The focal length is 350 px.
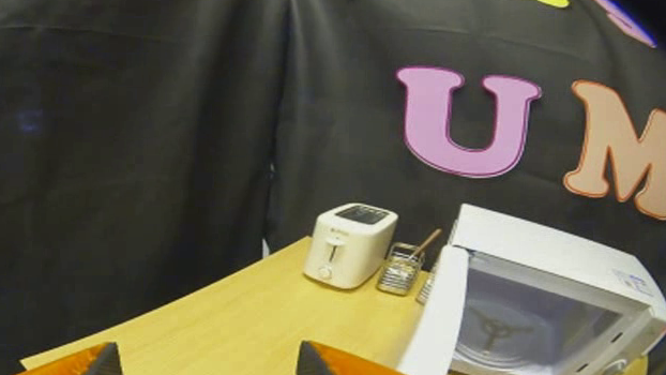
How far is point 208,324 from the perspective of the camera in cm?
44.5

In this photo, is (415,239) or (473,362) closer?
(473,362)

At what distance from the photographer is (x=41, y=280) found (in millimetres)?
410

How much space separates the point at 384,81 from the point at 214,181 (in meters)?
0.486

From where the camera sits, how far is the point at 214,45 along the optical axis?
2.093ft

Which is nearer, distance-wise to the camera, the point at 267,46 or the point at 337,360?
the point at 337,360

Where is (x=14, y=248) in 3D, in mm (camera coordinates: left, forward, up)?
(501, 362, -103)

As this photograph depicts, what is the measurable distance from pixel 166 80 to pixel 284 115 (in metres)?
0.354

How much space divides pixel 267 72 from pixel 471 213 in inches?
23.04

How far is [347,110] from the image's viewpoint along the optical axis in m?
0.822

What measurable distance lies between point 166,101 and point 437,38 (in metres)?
0.607

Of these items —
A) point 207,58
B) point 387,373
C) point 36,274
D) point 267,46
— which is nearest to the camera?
point 387,373

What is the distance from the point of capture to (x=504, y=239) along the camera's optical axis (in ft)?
1.343

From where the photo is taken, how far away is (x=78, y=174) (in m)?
0.456

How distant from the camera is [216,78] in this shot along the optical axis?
68.0cm

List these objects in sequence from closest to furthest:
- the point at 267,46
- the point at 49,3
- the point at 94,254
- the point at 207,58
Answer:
1. the point at 49,3
2. the point at 94,254
3. the point at 207,58
4. the point at 267,46

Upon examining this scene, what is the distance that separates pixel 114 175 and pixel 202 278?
0.413 metres

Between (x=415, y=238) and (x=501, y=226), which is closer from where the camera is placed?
(x=501, y=226)

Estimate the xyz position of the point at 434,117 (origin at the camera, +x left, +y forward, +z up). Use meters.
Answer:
(-0.231, 0.719, 0.172)

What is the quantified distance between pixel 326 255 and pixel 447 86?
0.479m

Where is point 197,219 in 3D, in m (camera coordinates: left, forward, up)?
(0.310, 0.738, -0.082)

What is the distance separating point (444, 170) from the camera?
727mm

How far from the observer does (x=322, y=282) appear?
2.156 feet
